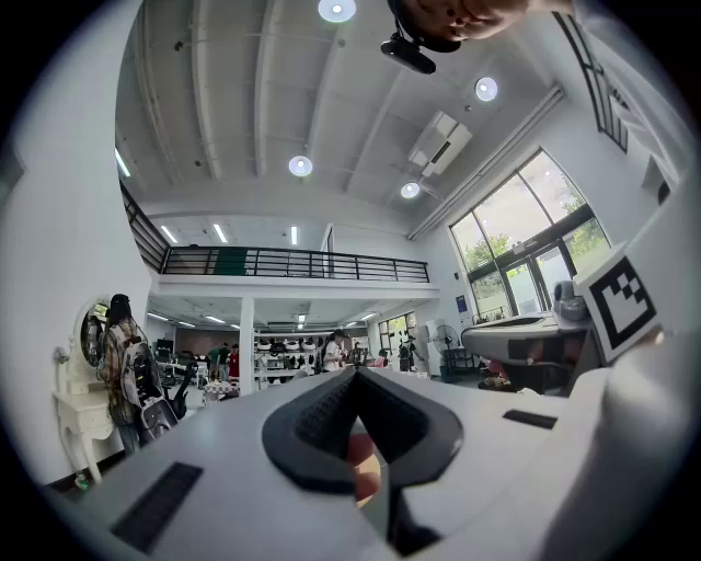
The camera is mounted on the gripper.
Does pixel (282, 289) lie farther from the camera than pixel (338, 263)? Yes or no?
No.
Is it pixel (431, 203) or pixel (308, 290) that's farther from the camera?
Pixel (431, 203).
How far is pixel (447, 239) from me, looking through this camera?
~15.7 ft.
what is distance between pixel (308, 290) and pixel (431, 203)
~16.0 ft.
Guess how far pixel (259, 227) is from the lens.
~18.2 ft.
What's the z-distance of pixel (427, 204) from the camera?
~17.0 ft.
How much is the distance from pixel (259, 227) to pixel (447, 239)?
~21.6 ft.
